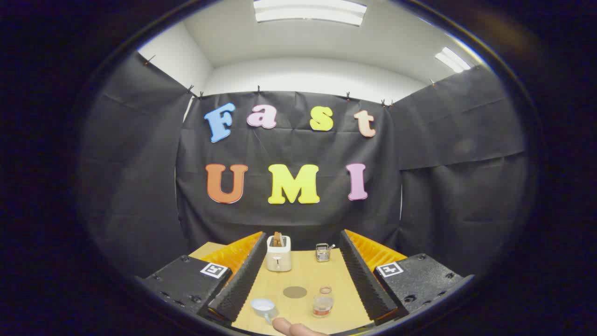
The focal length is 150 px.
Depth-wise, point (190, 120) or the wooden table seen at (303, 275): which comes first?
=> The wooden table seen at (303, 275).
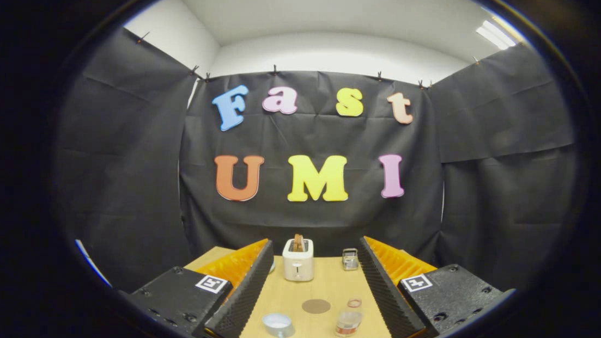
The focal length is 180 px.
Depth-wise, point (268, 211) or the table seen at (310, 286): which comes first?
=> The table seen at (310, 286).
